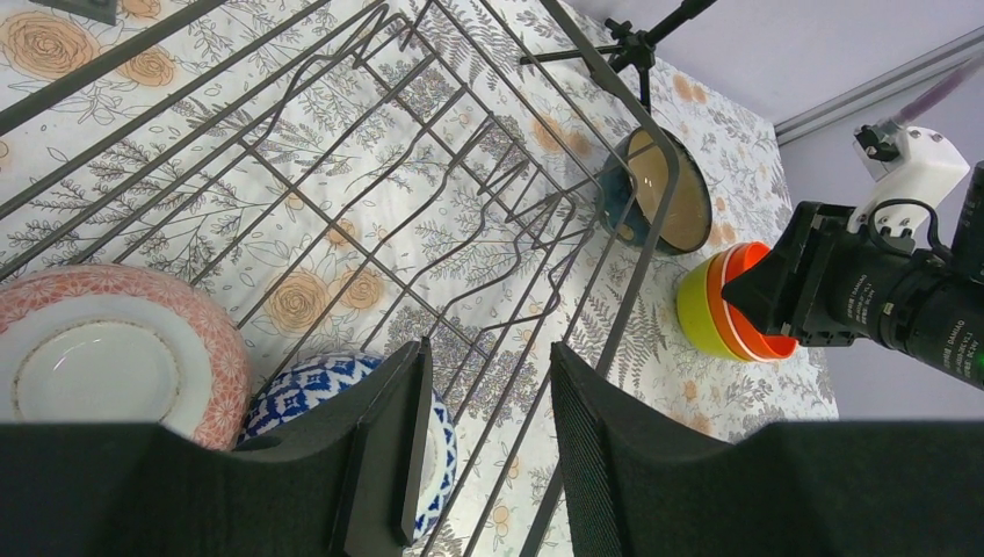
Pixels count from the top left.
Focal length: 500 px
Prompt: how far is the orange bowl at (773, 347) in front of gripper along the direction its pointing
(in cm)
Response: Around 16.9 centimetres

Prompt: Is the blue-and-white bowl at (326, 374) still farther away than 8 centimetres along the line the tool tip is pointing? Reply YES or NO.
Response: NO

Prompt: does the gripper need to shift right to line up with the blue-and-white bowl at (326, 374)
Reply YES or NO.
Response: NO

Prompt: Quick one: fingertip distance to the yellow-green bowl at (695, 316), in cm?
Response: Around 39.5 centimetres

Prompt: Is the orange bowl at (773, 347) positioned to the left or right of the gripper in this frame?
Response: Right

